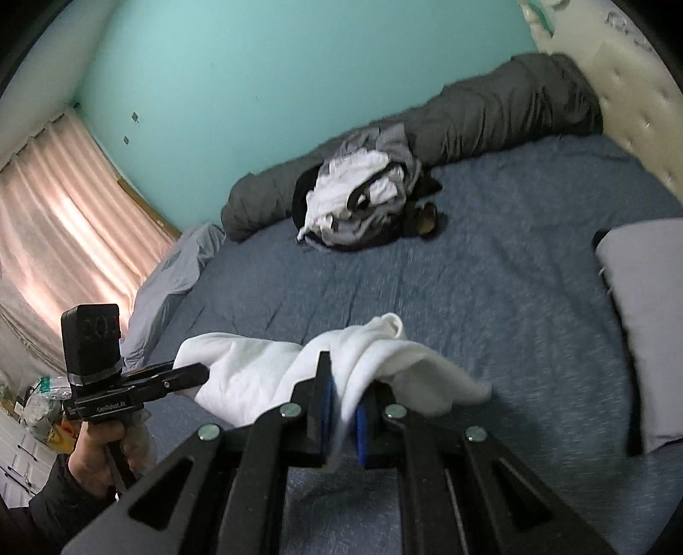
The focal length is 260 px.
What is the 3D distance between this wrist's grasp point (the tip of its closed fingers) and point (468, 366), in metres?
0.302

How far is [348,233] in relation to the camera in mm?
720

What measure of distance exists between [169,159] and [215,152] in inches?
18.79

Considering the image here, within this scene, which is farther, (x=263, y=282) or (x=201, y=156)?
(x=201, y=156)

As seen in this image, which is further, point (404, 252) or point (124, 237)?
point (124, 237)

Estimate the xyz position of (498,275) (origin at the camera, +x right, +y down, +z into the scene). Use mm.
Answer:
(284, -37, 419)

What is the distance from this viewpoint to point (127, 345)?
3.403 ft

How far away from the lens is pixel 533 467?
20.3 centimetres

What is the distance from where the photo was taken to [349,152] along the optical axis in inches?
34.00

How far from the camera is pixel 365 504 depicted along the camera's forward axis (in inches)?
11.26

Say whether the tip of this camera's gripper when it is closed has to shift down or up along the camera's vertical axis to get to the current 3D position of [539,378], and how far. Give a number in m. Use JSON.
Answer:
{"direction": "down", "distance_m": 0.077}

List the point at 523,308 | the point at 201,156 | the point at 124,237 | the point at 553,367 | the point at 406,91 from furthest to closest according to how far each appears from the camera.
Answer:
1. the point at 124,237
2. the point at 201,156
3. the point at 406,91
4. the point at 523,308
5. the point at 553,367

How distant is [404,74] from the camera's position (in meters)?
0.756

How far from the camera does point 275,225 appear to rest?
1.178m

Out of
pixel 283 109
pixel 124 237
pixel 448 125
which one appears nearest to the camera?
pixel 448 125

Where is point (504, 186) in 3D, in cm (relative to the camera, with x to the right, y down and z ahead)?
(41.9, -28.1, 54.8)

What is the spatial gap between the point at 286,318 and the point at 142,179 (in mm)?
2052

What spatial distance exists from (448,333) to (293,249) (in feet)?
2.171

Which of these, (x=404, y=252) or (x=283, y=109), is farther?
(x=283, y=109)

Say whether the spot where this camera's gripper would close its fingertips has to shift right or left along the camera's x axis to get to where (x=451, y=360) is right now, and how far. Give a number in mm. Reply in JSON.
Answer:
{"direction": "right", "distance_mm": 170}

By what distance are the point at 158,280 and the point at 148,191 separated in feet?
3.022

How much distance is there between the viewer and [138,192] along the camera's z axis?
5.568 feet

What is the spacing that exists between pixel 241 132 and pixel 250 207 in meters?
0.479

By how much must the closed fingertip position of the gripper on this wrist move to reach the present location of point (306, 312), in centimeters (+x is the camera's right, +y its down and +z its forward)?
(-9.0, 0.6, 52.2)

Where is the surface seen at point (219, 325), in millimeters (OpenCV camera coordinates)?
(-434, 109, 865)

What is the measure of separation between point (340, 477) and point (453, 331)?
0.296 metres

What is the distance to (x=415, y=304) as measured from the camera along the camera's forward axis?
1.611 feet
